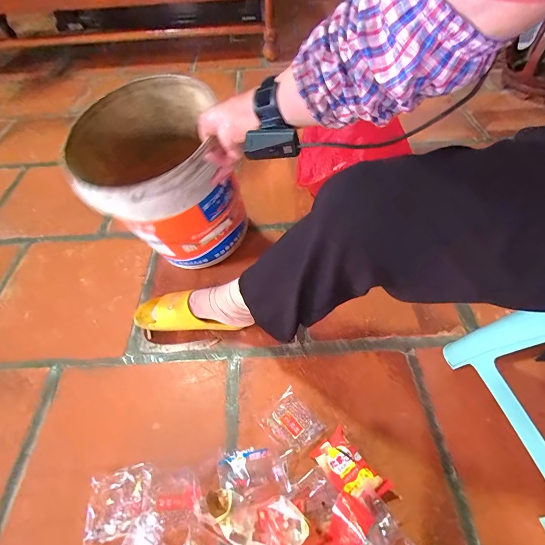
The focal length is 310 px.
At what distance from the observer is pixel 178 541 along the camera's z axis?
0.448 meters

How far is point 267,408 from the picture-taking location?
0.546 metres

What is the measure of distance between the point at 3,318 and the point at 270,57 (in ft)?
4.756

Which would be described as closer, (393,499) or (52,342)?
(393,499)

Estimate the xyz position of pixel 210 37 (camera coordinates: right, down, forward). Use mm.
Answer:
(-285, -1078, 1416)

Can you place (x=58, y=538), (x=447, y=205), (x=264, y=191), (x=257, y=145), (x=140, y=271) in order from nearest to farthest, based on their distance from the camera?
(x=447, y=205) → (x=257, y=145) → (x=58, y=538) → (x=140, y=271) → (x=264, y=191)

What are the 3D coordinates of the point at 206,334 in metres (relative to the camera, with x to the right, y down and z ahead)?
(-0.139, 0.130, 0.645)

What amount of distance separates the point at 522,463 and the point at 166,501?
55.6 centimetres

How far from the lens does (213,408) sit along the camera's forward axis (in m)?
0.566

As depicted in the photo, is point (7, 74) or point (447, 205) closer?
point (447, 205)

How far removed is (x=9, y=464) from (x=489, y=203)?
82.6cm

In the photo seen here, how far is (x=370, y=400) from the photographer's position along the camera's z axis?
1.805ft

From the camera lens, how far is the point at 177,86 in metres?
0.597

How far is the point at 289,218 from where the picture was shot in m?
1.041

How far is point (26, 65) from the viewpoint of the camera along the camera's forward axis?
4.599ft

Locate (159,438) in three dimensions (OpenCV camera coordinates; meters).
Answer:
(-0.194, 0.287, 0.534)

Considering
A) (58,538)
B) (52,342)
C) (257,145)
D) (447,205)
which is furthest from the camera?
(52,342)

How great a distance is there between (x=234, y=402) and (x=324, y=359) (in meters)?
0.190

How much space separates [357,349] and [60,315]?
64.7 cm

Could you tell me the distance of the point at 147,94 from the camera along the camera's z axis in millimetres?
606

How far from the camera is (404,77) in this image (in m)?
0.266

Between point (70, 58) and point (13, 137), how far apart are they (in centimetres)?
66.2
